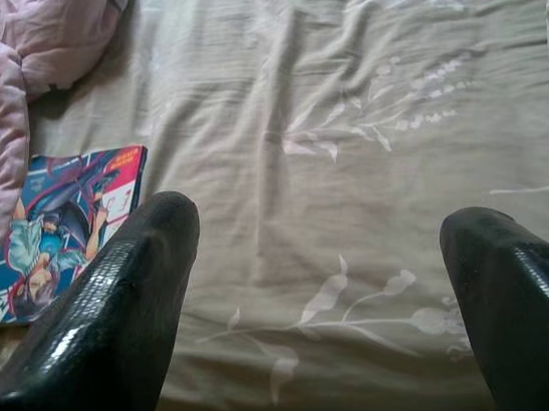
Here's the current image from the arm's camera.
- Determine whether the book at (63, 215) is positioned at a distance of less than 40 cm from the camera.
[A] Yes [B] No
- B
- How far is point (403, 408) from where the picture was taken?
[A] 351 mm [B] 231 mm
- A
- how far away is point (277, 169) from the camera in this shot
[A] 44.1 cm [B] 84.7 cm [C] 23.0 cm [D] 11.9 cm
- A
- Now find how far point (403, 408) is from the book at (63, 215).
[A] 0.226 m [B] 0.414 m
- B
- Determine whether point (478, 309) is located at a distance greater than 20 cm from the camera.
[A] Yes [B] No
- B
